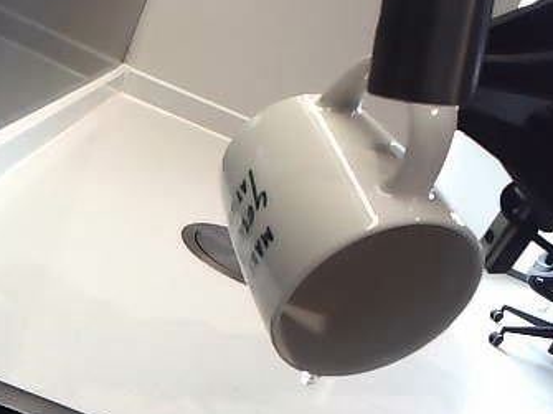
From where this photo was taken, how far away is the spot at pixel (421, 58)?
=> 16.0 cm from the camera.
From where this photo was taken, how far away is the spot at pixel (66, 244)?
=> 72.4 cm from the camera.
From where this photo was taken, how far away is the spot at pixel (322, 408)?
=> 64.6 cm from the camera.
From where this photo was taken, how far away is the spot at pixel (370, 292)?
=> 32.2 cm from the camera.
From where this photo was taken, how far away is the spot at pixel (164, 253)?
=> 80.6 cm from the camera.
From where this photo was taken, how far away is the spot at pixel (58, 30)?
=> 85.1 cm from the camera.
